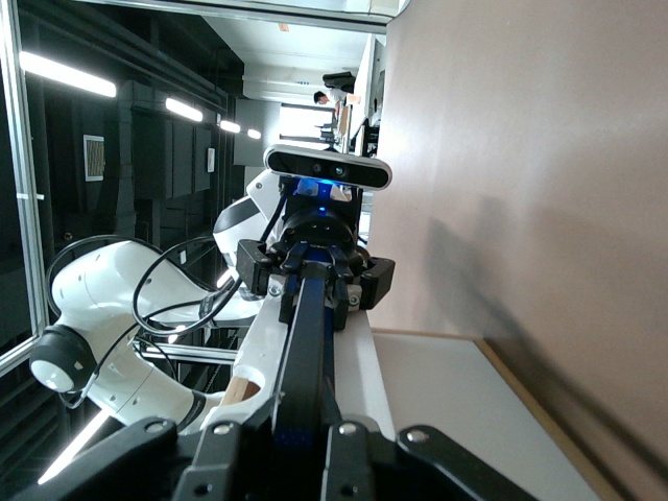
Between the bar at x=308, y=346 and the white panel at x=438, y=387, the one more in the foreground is the bar.
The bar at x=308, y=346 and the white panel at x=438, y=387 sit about 13.8 cm from each other.
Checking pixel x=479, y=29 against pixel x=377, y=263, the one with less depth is pixel x=377, y=263.
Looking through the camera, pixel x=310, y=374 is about 14.9 cm away.
